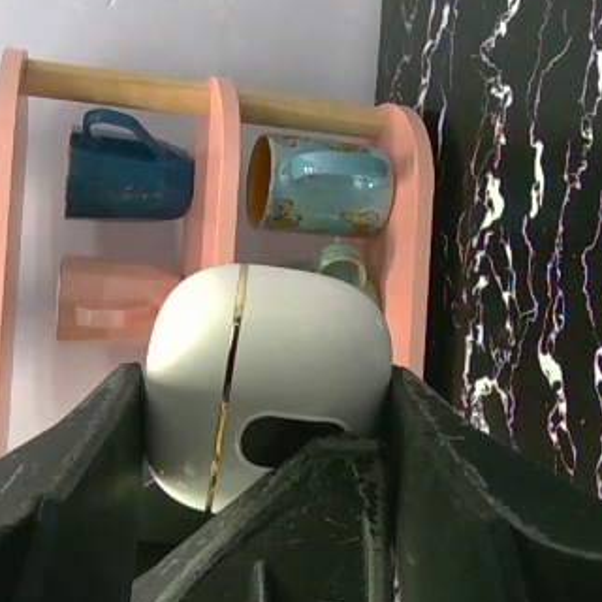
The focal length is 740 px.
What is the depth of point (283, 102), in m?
0.656
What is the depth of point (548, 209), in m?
0.490
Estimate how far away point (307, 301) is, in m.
0.131
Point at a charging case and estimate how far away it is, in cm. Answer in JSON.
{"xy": [266, 356], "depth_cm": 12.7}
